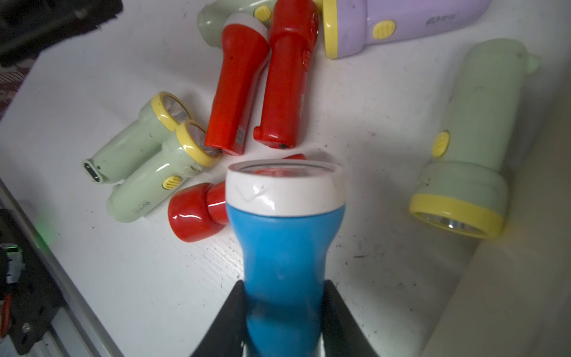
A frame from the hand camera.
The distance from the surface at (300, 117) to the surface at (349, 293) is 0.139m.
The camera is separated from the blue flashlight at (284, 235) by 0.069m.
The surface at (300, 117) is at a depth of 0.174m.
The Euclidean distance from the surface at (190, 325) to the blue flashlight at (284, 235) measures 0.187m.
